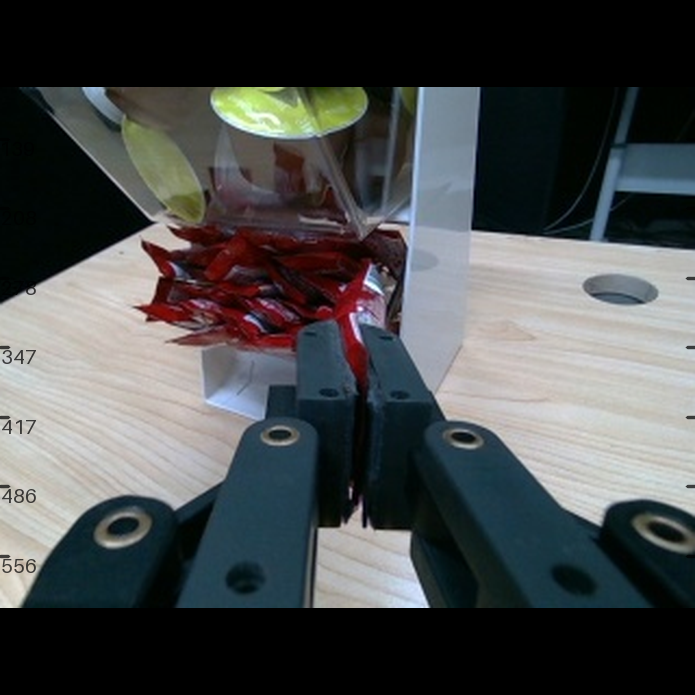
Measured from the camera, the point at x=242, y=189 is 18.4 centimeters away.
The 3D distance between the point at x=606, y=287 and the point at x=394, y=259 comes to 26.8 centimeters.
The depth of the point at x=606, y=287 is 41.1 centimeters.
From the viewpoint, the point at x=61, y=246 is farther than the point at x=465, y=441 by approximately 88.1 centimeters.
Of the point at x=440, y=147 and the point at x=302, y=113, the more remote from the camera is the point at x=440, y=147.
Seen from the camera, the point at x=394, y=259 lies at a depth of 22.5 centimeters.
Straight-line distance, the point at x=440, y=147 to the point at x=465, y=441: 17.6 centimeters.
